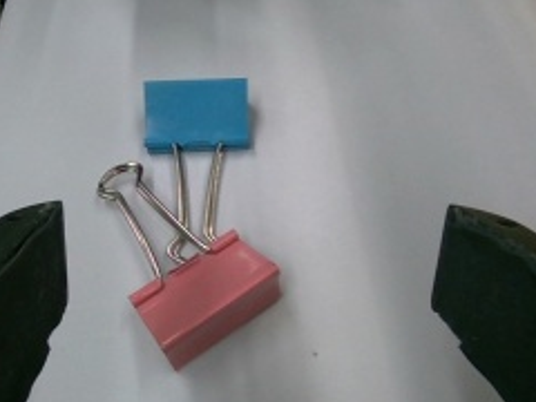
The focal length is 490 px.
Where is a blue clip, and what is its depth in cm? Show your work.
Location: (195, 108)
Opposite edges: (145, 117), (245, 114)
Apparent size = sqrt((245 - 145)^2 + (117 - 114)^2) = 100 px
Real size: about 3.9 cm
Distance from the camera = focal length * real size / apparent size = 490 * 3.9 / 100 = 19.1 cm
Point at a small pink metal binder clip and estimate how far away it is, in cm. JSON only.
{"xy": [202, 300], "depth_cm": 14.6}
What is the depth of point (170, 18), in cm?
24.7
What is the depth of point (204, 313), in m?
0.14
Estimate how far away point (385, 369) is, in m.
0.15
